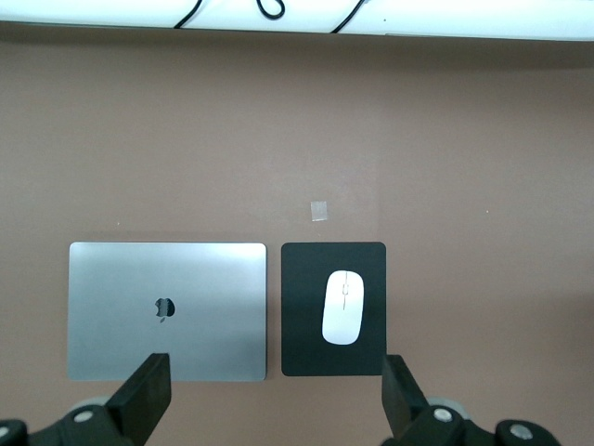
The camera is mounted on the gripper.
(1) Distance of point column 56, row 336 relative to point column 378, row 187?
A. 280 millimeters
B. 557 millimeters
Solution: B
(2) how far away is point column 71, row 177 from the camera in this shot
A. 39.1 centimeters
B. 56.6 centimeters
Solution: B
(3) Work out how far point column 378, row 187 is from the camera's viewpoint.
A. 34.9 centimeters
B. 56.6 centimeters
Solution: B
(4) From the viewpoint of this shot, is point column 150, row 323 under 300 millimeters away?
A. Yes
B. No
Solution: B
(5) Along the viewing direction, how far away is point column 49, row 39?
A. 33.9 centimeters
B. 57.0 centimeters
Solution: B
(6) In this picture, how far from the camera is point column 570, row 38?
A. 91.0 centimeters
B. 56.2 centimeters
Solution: B
